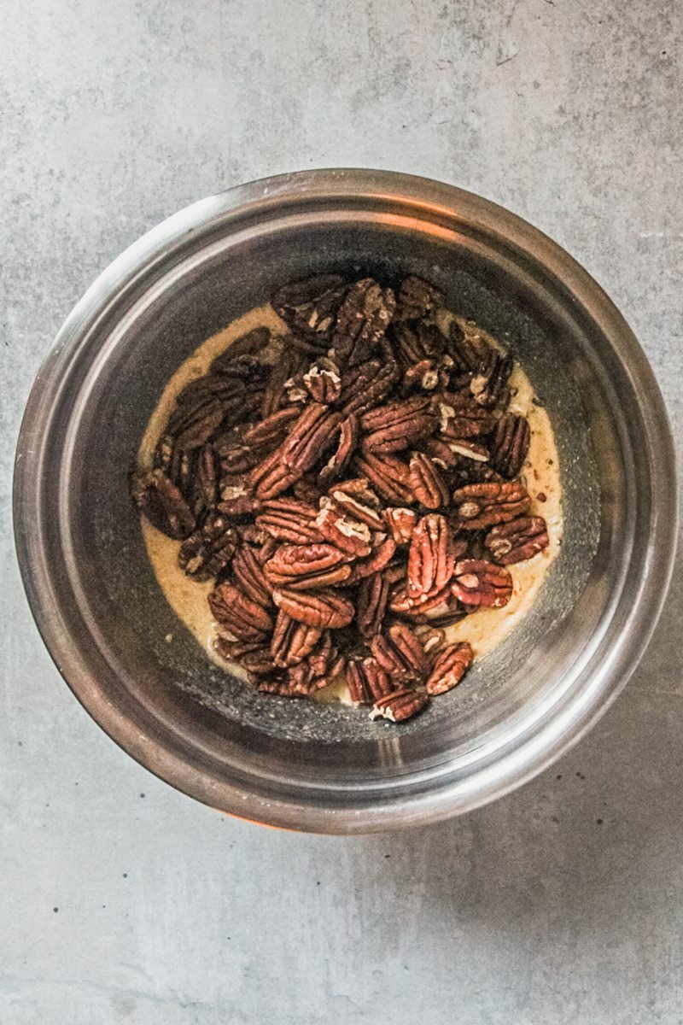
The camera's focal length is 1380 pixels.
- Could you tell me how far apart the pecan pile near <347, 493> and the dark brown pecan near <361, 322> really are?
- Approximately 0.066 meters
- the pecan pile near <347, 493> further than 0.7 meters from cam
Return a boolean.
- False
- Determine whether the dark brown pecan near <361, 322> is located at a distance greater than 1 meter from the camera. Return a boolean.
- False
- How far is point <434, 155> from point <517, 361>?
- Approximately 0.097 meters
